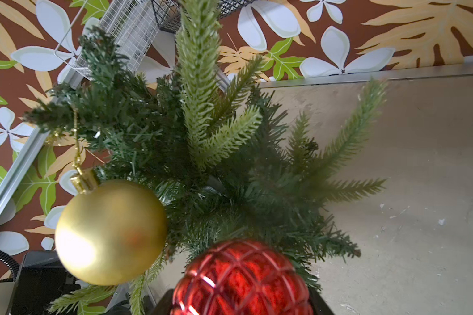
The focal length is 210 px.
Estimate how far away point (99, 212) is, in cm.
10.8
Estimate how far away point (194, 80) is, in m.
0.121
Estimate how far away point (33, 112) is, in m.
0.092
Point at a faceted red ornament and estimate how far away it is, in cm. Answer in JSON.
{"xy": [242, 312], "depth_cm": 6.6}
